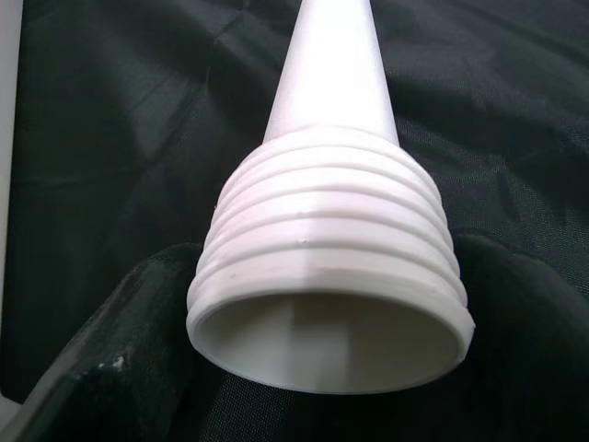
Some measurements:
Prompt: How much more remote from the camera is pixel (174, 68) than pixel (246, 366)?
Response: Pixel (174, 68) sits 0.105 meters further back.

Prompt: How much more remote from the camera is pixel (210, 57) than pixel (413, 130)?
Response: Pixel (210, 57) sits 0.046 meters further back.

Prompt: How much more remote from the camera is pixel (249, 399) than pixel (344, 169)?
Response: Pixel (249, 399) sits 0.022 meters further back.

Prompt: Tell me how far into the scene pixel (155, 280) sits, measured from the camera.
Response: 0.069 meters.

